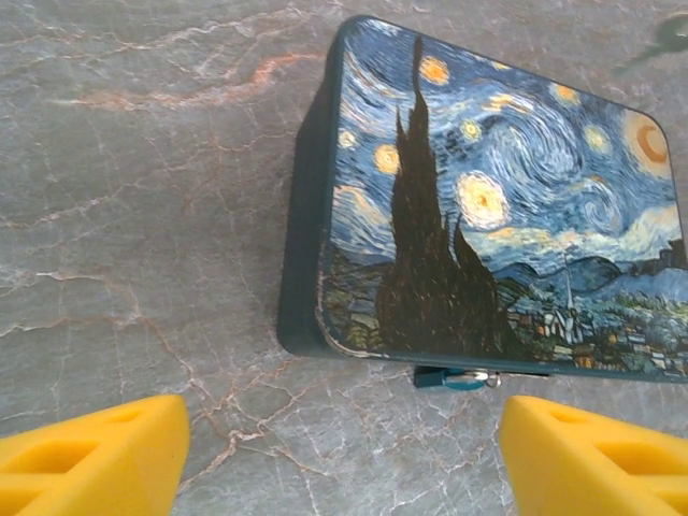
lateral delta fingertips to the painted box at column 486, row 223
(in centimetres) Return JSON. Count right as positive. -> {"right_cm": 5.2}
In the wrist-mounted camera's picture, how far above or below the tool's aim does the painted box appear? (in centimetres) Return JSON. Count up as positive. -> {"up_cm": 1.6}
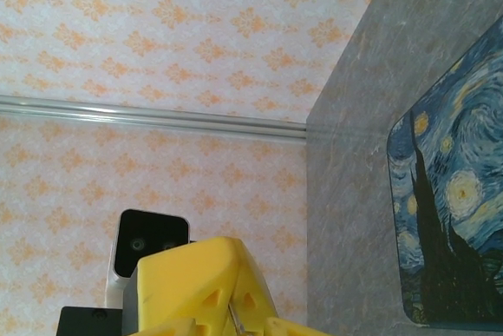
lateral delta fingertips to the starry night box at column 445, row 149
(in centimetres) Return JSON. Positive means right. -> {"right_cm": 11.1}
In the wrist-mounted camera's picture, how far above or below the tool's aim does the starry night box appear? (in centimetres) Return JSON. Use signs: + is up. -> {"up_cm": 2.2}
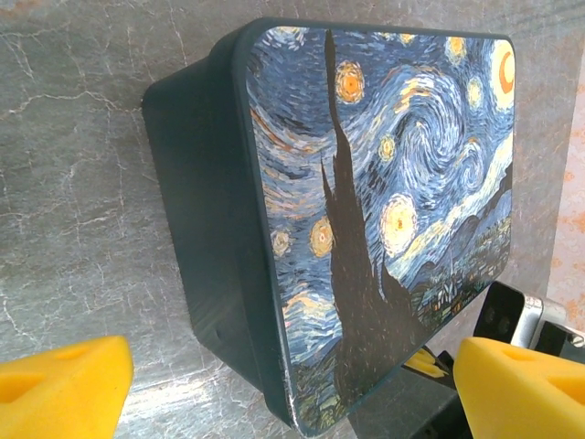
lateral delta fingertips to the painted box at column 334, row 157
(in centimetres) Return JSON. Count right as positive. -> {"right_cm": 1.2}
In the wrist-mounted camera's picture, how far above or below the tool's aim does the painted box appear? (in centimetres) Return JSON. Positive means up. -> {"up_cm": 4.2}
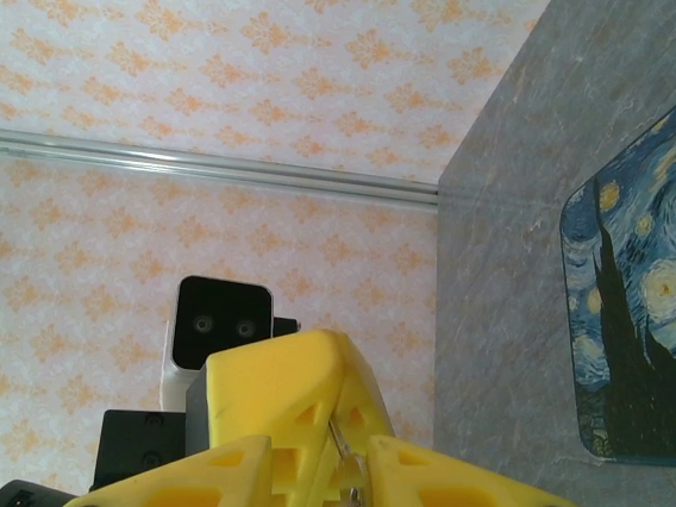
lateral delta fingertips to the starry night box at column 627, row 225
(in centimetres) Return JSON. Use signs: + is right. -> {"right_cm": 12.8}
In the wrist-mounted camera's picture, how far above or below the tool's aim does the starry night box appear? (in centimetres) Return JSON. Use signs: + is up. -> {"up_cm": 0.9}
